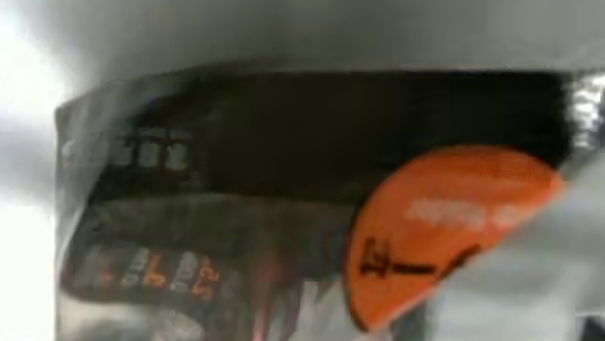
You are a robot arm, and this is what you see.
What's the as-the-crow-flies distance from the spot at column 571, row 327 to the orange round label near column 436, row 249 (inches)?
About 2.2 inches.
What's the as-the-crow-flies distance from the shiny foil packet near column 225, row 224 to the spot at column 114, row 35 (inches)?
About 1.2 inches.
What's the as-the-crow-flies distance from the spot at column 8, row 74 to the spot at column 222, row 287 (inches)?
About 1.8 inches.
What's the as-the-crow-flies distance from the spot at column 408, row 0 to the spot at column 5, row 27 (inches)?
About 2.2 inches.
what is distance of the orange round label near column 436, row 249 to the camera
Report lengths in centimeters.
About 6.6 centimeters.
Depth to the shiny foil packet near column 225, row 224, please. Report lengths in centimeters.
About 6.6 centimeters.
